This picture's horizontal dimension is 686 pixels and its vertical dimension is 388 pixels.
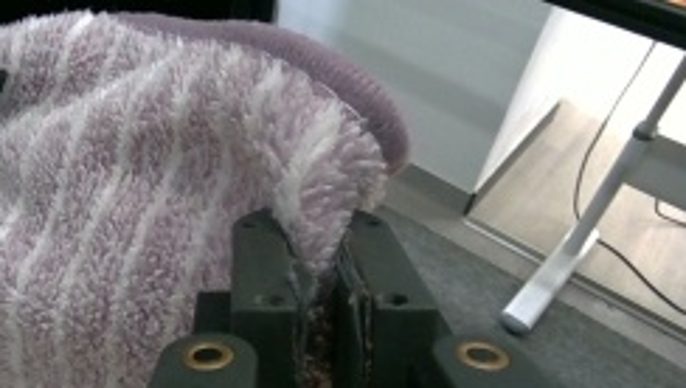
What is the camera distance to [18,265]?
0.134 m

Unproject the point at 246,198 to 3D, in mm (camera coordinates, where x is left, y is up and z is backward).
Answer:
(17, -1, -107)

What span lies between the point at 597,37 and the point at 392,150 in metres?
2.489

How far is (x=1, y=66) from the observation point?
0.143m

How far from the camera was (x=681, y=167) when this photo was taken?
148.5 centimetres

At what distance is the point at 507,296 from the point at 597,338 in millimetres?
215

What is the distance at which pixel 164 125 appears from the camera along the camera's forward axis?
4.78 inches

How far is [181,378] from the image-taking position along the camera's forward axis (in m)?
0.062

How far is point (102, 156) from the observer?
12.8 centimetres

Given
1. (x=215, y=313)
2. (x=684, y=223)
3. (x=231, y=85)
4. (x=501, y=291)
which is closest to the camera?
(x=215, y=313)

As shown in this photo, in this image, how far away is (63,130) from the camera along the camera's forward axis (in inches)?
5.20

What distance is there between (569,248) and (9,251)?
1648 mm

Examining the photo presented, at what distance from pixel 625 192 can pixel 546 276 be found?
2.016ft

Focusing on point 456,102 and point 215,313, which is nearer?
point 215,313

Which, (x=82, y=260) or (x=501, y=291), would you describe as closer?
(x=82, y=260)

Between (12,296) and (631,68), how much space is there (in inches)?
99.74

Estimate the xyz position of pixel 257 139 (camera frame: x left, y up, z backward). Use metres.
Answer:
(0.015, 0.009, -0.106)

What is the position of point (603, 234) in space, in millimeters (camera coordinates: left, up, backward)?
(-715, -117, -1827)

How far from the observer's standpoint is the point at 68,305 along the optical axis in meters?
0.120

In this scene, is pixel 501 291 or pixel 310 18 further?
pixel 310 18

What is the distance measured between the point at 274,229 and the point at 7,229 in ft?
0.266

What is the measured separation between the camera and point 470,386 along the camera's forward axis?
0.212 feet

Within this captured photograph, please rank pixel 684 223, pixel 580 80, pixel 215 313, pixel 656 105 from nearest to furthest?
1. pixel 215 313
2. pixel 656 105
3. pixel 684 223
4. pixel 580 80
